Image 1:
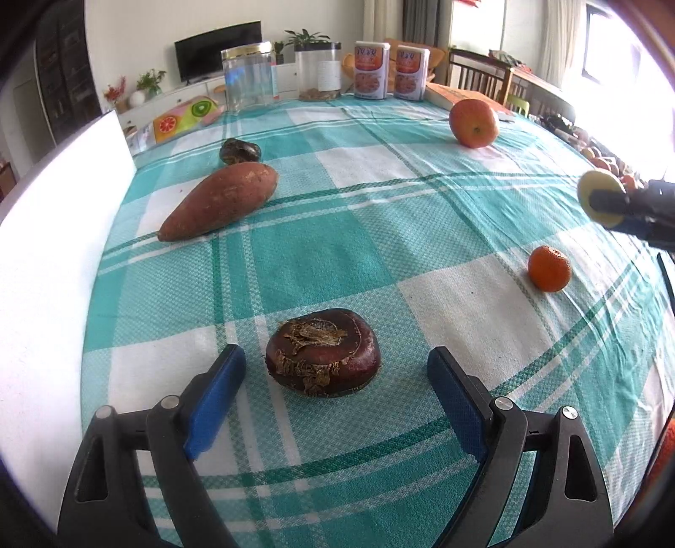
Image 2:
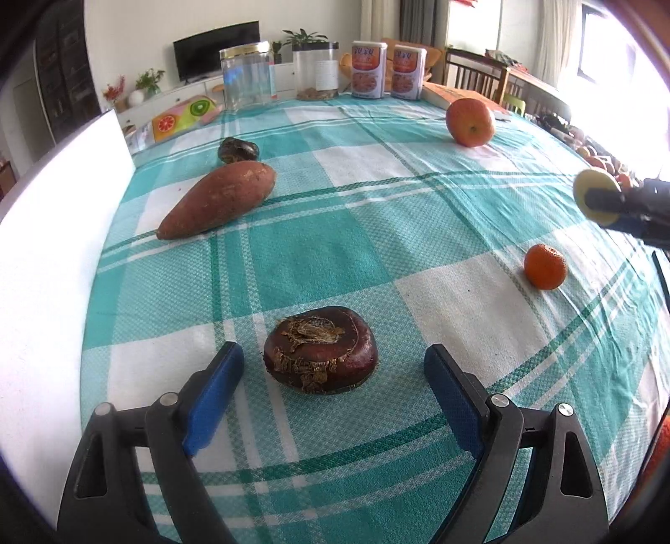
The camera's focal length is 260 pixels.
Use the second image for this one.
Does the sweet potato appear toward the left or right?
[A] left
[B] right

[A] left

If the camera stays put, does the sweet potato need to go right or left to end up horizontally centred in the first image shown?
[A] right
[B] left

[A] right

